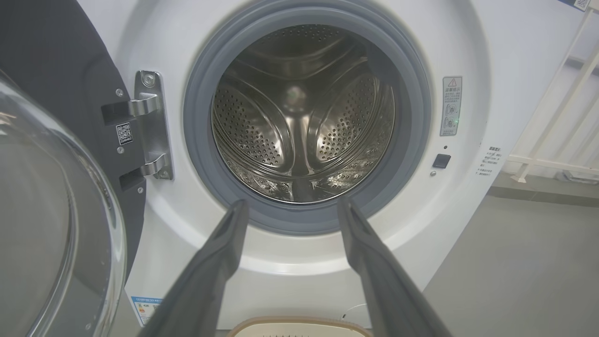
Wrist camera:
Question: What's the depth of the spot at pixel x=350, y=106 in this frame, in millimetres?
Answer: Depth: 625 mm.

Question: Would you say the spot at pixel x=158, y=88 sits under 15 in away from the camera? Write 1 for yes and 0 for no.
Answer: 1

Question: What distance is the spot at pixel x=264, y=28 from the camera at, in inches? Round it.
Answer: Around 10 in.

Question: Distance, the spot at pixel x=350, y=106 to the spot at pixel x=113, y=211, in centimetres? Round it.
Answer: Around 59 cm, point to point.

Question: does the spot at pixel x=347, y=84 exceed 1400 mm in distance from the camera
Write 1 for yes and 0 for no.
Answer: 0

